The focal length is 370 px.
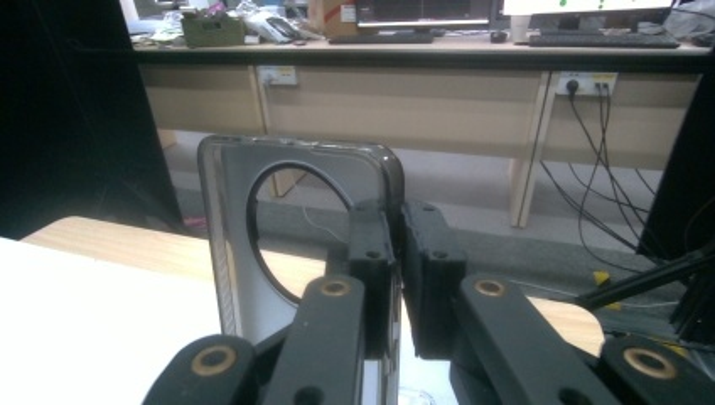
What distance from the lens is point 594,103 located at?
1.302 metres

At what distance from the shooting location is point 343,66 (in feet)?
5.015

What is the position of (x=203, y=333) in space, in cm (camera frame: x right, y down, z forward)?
(-15.4, 13.0, 36.4)

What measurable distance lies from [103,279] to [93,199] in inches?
50.02

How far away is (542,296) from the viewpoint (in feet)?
4.294

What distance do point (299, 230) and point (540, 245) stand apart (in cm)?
105.5

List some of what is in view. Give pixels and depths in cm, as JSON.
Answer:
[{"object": "panel", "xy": [230, 253], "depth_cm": 12.1}]

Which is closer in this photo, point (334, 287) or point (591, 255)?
point (334, 287)

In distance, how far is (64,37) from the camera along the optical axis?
3.936 feet

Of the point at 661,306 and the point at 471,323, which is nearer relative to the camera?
the point at 471,323

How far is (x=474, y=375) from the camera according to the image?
0.214ft

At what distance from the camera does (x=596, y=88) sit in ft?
4.164

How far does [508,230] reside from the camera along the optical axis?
1653mm

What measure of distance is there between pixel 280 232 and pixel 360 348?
1.680 metres

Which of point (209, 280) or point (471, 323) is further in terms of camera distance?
point (209, 280)

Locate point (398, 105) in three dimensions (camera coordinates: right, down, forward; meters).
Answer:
(0.175, -0.412, 1.554)

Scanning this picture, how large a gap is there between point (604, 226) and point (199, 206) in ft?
6.389

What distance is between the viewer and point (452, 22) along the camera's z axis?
1645 mm
